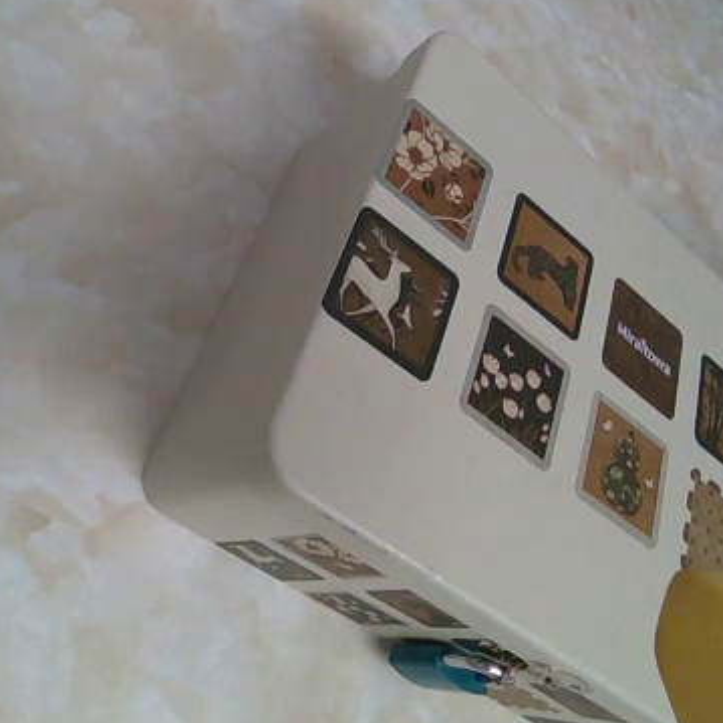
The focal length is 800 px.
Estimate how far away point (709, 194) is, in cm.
51.7
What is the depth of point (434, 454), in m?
0.21
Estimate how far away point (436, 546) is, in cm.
20.6
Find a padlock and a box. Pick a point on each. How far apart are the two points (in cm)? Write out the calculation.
Padlock: pixel (450, 665), depth ≈ 25.3 cm
Box: pixel (574, 494), depth ≈ 23.9 cm
Offset in the image plane ≈ 6.8 cm
Depth offset = 25.3 - 23.9 = 1.4 cm
Distance = √(offset in the image plane² + depth offset²) = √(6.8² + 1.4²) = 6.9 cm
